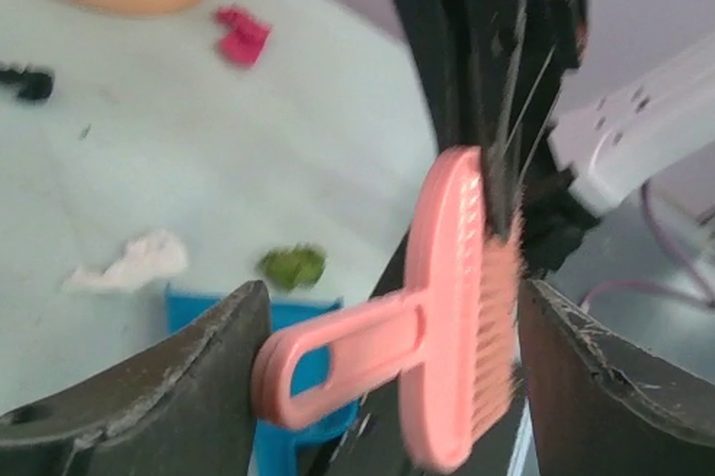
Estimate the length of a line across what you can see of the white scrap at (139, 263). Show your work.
True size ≈ 7.0 cm
Endpoints: (80, 289), (183, 245)
Size in the image = √((183 - 80)² + (289 - 245)²) = 112 px
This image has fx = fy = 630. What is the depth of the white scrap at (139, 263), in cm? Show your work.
Depth = focal length × true size / size in the image = 630 × 7.0 / 112 = 39.4 cm
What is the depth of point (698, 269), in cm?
71.3
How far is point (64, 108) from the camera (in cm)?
47.6
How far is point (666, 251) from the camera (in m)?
0.70
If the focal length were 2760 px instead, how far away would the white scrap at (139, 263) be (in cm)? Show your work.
Depth = focal length × true size / size in the image = 2760 × 7.0 / 112 = 172.5 cm
